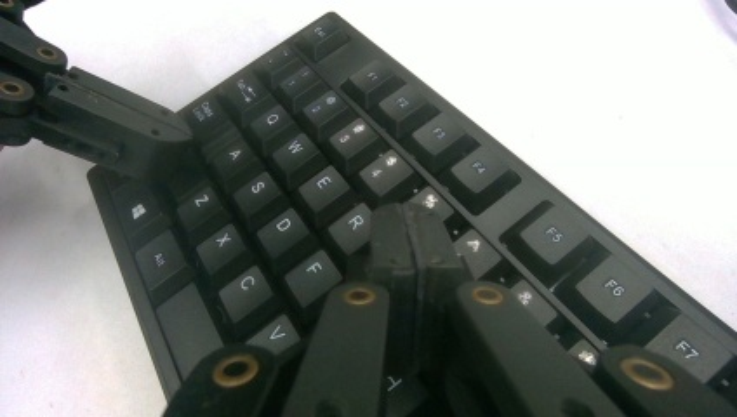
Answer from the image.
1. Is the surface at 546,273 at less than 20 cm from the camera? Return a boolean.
True
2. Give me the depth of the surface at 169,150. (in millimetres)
Roughly 134 mm from the viewpoint.
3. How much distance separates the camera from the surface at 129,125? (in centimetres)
Depth: 12.5 cm.
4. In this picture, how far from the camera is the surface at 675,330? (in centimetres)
8.8 cm, roughly.
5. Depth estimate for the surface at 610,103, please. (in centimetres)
It's roughly 14.8 cm from the lens.
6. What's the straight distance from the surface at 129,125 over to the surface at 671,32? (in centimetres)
I'd say 21.6 cm.
